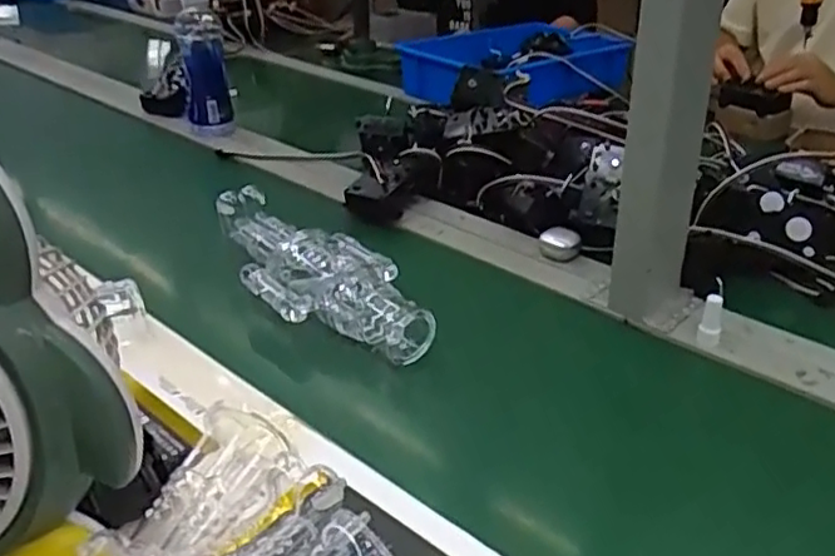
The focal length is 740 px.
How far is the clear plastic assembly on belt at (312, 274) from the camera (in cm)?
72.4
